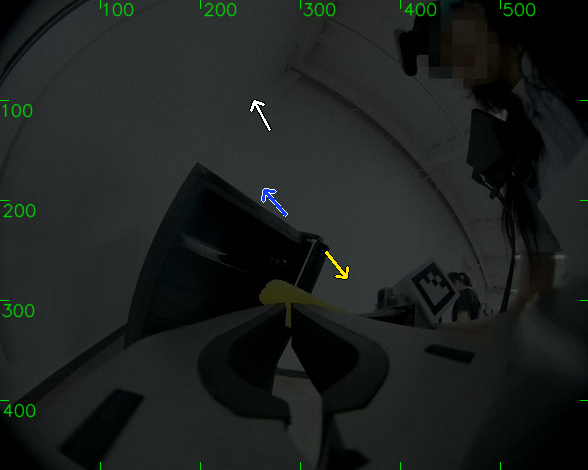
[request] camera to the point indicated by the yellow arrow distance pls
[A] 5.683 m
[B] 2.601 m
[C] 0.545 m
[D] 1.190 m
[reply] D
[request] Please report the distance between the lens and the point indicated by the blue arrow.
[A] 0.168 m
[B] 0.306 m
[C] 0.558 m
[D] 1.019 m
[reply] D
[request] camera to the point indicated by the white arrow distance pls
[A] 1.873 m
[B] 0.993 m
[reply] B
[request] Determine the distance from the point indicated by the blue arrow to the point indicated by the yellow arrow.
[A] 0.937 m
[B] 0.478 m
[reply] A
